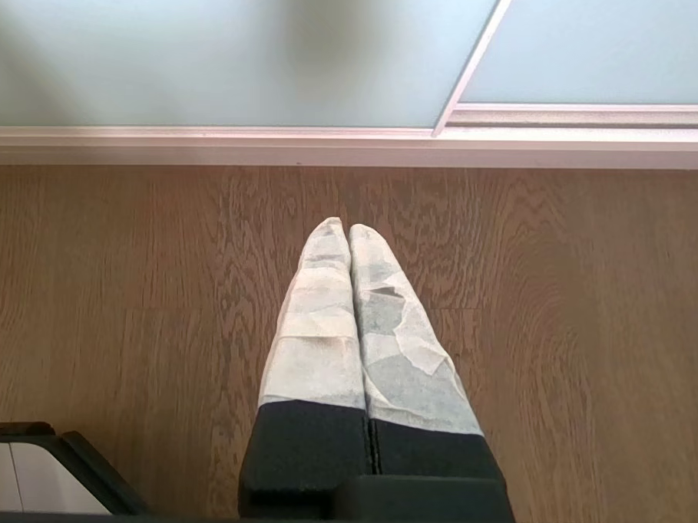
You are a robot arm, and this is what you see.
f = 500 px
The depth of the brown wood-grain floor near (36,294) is 68.5 cm.
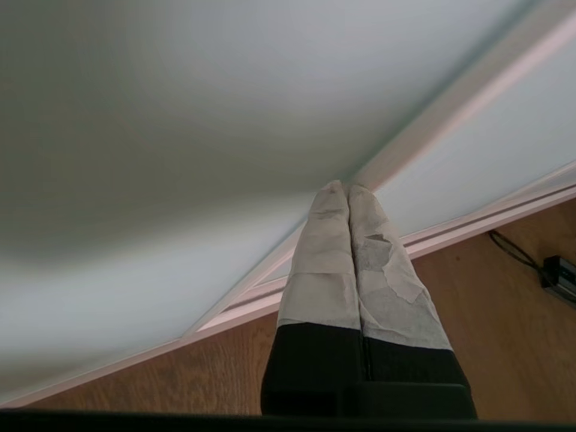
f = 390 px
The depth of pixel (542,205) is 117.5 cm.
